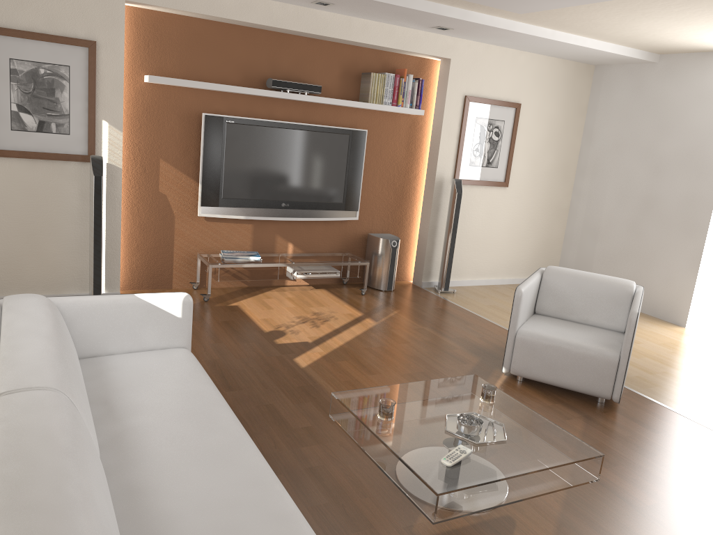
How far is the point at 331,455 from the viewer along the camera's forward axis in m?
3.03

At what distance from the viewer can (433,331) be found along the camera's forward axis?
5.11m

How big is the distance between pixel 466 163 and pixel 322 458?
4152 mm

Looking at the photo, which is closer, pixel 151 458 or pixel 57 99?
pixel 151 458

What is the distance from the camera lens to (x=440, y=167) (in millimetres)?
6264

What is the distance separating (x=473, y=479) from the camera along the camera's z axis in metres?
2.39

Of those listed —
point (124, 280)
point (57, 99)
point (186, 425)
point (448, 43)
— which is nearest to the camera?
point (186, 425)

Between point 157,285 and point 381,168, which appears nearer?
point 157,285

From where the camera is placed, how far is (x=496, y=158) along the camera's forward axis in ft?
21.5

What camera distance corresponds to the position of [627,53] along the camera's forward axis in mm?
6001

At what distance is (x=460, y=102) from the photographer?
618cm

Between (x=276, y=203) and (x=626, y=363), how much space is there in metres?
3.27

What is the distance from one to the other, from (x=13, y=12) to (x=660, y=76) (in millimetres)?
5769

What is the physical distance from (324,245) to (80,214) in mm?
2275

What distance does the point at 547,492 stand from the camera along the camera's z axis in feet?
8.47

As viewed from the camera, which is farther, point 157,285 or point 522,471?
point 157,285

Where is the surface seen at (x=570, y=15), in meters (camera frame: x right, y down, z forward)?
(1.68, -1.97, 4.84)

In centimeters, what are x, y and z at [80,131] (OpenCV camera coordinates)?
(-207, -102, 464)

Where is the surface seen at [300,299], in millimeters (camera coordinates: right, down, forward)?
(-509, 294, 5602)

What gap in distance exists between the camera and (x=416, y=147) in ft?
20.9

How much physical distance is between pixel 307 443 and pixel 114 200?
110 inches

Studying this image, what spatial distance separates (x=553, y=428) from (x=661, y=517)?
1.98 feet

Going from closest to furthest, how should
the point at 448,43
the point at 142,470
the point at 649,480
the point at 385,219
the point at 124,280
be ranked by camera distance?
1. the point at 142,470
2. the point at 649,480
3. the point at 124,280
4. the point at 448,43
5. the point at 385,219
